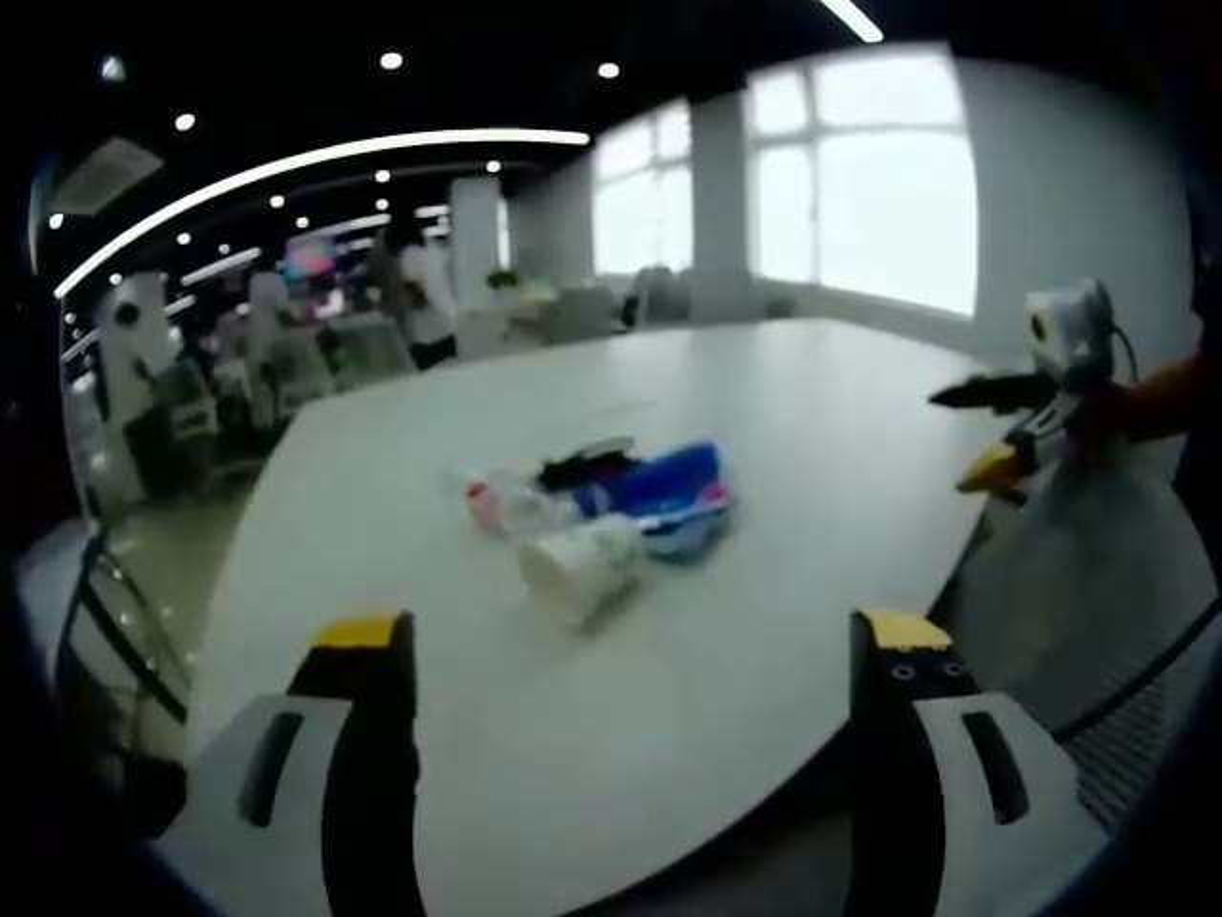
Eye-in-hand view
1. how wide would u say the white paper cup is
approx. 63 mm
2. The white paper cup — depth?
approx. 272 mm
